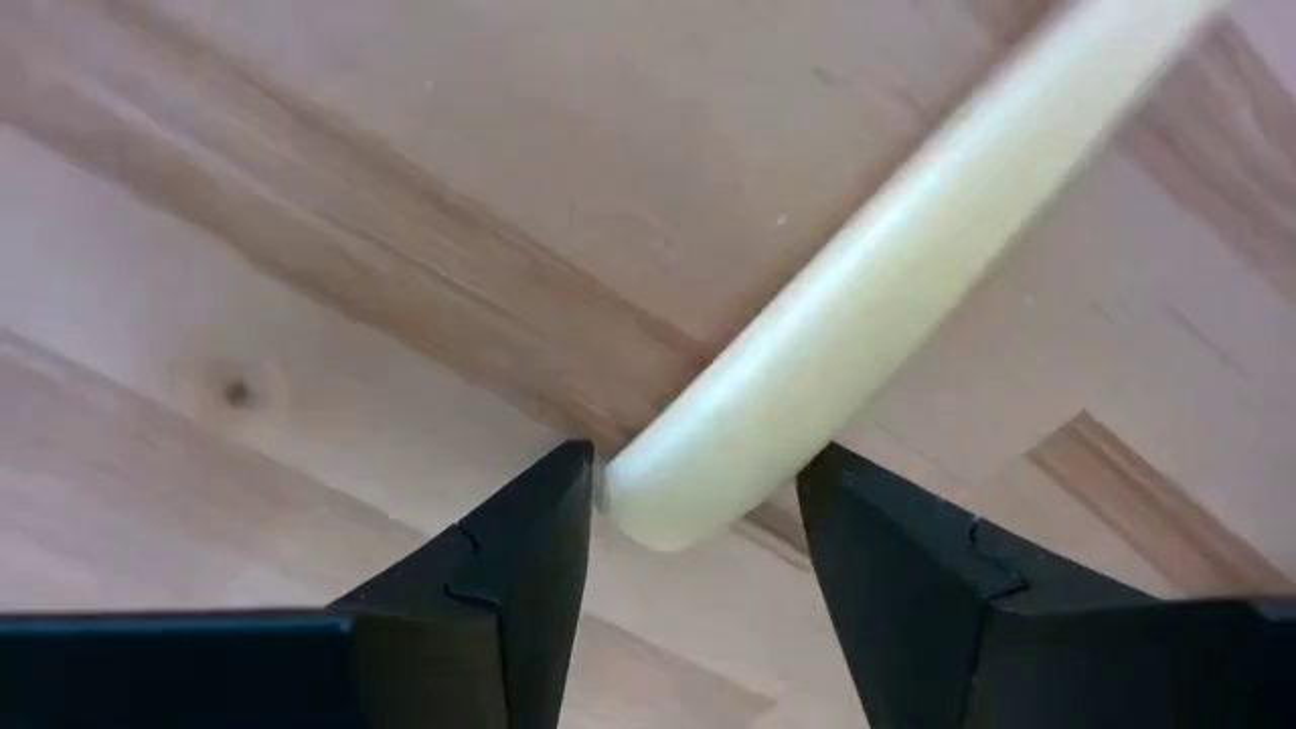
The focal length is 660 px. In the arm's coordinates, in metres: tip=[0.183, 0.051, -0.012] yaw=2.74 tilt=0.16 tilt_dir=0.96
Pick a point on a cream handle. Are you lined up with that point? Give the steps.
Cream handle: pixel (914, 223)
Where the gripper would land: (708, 471)
Offset right in the image: about 0.024 m
Offset up in the image: about 0.044 m
Image right, in the arm's axes = (cos(yaw), sin(yaw)) = (cos(2.74), sin(2.74)) = (-0.920, 0.391)
Image up, in the arm's axes = (-sin(yaw), cos(yaw)) = (-0.391, -0.920)
Move = offset right * image right + offset up * image up = 0.024 * (-0.920, 0.391) + 0.044 * (-0.391, -0.920) = (-0.039, -0.031) m
New position = tip + move = (0.183, 0.051) + (-0.039, -0.031) = (0.144, 0.020) m
Distance to move = sqrt((-0.039)^2 + (-0.031)^2) = 0.050 m
Lined up (within 0.02 m)? 0.050 >= 0.02, so no
